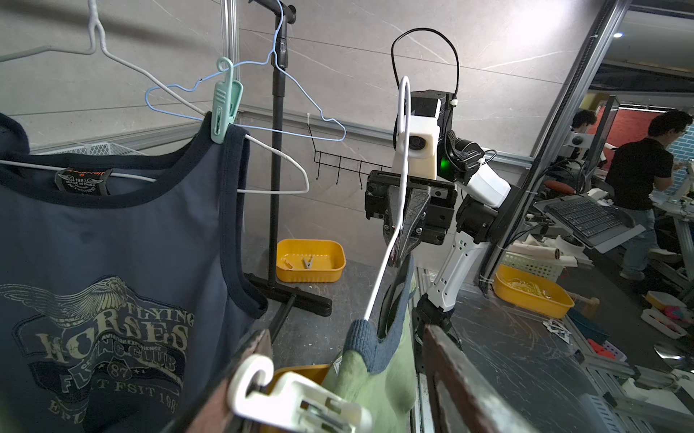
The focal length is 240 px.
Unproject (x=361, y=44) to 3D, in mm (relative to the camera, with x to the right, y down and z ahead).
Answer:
(45, -461, 733)

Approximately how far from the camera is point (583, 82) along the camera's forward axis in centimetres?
63.1

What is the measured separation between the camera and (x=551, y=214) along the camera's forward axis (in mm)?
728

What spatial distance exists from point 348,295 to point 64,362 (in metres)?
0.630

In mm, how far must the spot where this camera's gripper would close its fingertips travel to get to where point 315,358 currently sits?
604

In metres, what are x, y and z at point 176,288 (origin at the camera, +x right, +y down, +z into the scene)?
(-0.214, 0.096, 0.307)

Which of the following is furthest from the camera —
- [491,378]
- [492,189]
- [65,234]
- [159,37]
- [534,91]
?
[534,91]

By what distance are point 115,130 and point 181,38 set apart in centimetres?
28.9

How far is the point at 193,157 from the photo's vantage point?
0.254 m

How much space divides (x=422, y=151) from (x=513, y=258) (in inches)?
40.25

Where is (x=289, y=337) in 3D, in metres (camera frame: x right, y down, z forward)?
(-0.152, 0.327, 0.646)

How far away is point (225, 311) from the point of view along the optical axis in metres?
0.315

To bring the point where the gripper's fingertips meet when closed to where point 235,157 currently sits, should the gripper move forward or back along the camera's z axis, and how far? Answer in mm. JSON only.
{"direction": "forward", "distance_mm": 156}

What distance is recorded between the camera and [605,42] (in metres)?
0.592

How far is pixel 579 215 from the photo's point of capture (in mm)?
740

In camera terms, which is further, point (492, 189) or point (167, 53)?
point (167, 53)

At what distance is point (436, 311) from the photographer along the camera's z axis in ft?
2.017

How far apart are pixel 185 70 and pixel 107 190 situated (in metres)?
0.556

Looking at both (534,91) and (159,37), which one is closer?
(159,37)

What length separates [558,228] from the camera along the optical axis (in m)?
0.836

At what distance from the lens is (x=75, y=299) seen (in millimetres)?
283

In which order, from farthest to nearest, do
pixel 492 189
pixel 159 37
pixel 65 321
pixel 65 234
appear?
pixel 159 37 → pixel 492 189 → pixel 65 321 → pixel 65 234

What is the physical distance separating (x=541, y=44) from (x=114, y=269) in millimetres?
1010

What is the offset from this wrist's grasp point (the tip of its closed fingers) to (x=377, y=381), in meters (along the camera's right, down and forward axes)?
(0.017, 0.039, 0.038)

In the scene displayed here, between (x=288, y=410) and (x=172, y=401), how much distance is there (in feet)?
1.399

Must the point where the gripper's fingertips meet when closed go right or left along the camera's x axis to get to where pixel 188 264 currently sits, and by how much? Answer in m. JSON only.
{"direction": "left", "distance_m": 0.192}

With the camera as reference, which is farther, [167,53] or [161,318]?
[167,53]
